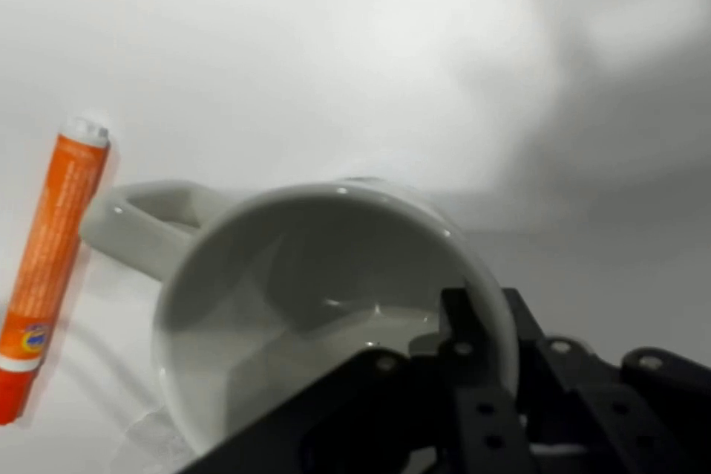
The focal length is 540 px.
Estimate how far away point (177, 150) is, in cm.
21.7
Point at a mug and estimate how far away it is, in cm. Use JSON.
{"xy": [337, 256], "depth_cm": 21.5}
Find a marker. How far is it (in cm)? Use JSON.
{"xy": [49, 272], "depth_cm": 21.5}
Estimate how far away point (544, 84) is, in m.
0.216
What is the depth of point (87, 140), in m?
0.207
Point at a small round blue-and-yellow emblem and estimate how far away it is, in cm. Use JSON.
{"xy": [35, 337], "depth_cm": 22.1}
